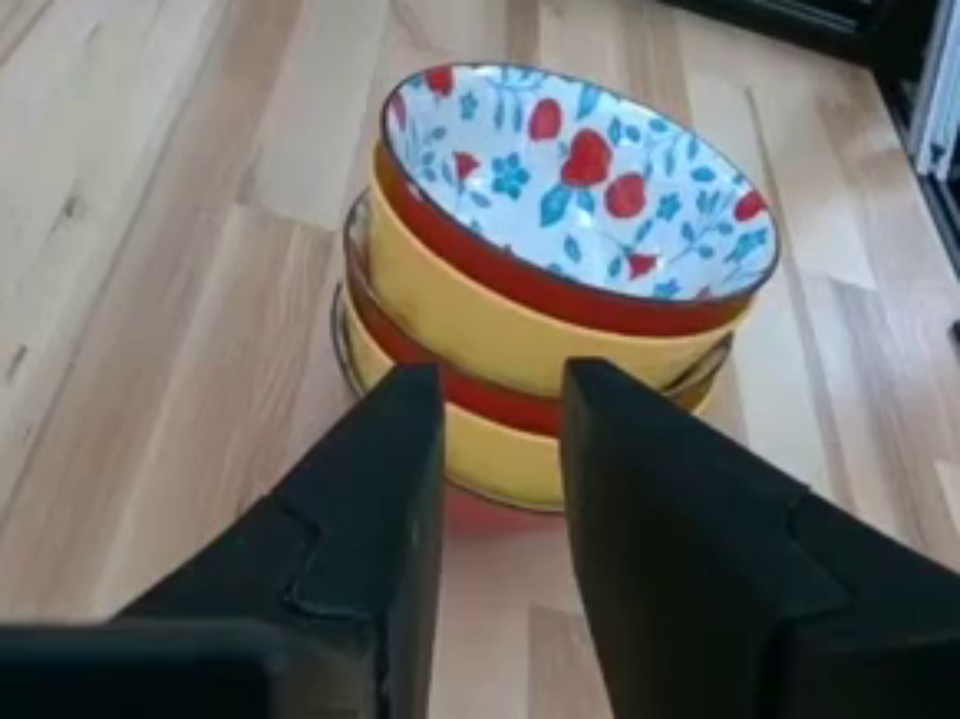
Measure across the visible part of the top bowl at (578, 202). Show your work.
True span ≈ 11.5 cm
Opposite edges: (383, 116), (757, 282)
Apparent span = √((757 − 383)² + (282 − 116)²) = 409 px
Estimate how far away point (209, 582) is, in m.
0.062
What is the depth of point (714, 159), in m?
0.340
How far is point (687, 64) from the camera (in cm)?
63.6
